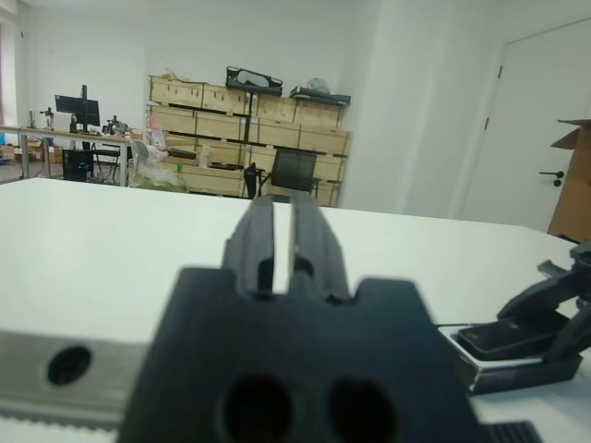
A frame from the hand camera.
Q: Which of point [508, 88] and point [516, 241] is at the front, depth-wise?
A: point [516, 241]
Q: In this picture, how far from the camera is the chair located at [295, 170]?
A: 3.02 meters
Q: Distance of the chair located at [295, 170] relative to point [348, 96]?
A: 1.12 meters
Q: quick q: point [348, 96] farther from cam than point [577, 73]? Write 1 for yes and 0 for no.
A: 1
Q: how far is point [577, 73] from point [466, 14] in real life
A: 1.33 meters
